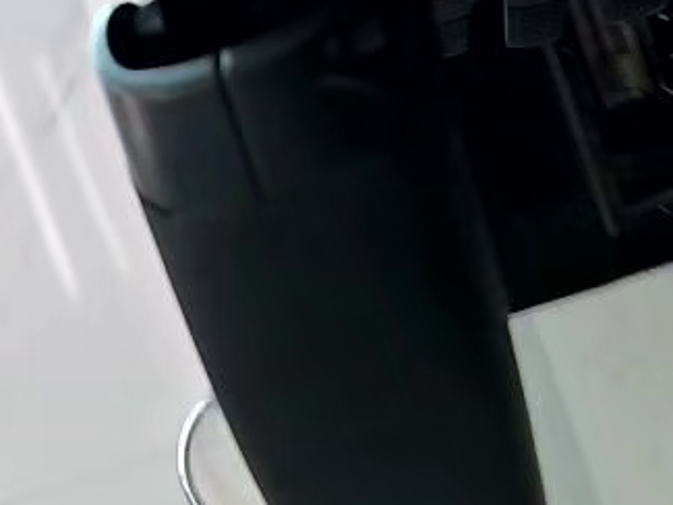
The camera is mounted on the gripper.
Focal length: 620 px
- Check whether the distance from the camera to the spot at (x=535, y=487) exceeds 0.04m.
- yes
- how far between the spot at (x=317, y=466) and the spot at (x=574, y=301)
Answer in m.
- Around 0.455m, point to point.
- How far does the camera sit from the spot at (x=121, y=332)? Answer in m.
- Maybe 0.548m.
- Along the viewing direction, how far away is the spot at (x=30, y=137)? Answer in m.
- Approximately 0.528m.
